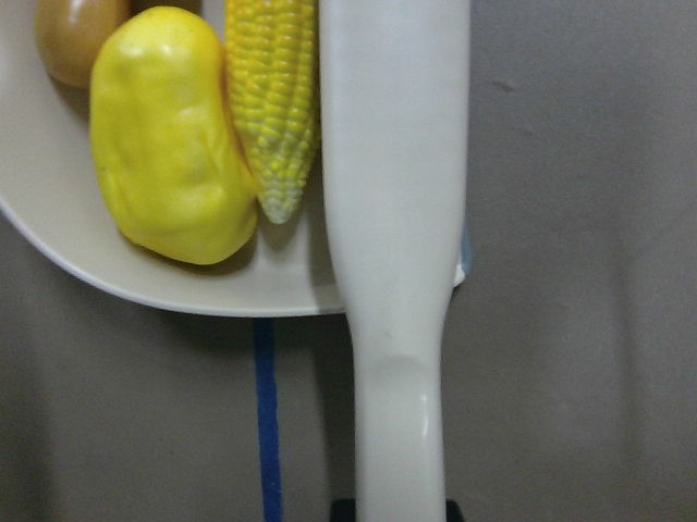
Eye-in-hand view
Which is closer to where the photo was taken from, the surface at [254, 187] or the surface at [345, 420]? The surface at [254, 187]
closer to camera: the surface at [89, 424] or the surface at [528, 73]? The surface at [528, 73]
Along the viewing direction, how far away is the surface at [284, 143]? 17.8 cm
How far apart are the surface at [89, 424] and the surface at [249, 499] in real space, point to point? 8.7 cm
Say which is nearer to the lens: the surface at [249, 499] or the surface at [587, 262]. The surface at [587, 262]
Tell me the distance between the surface at [254, 187] and the surface at [528, 73]. 11.7 cm
Please determine how far apart the surface at [345, 420] and the surface at [284, 143] are. 12.6 cm
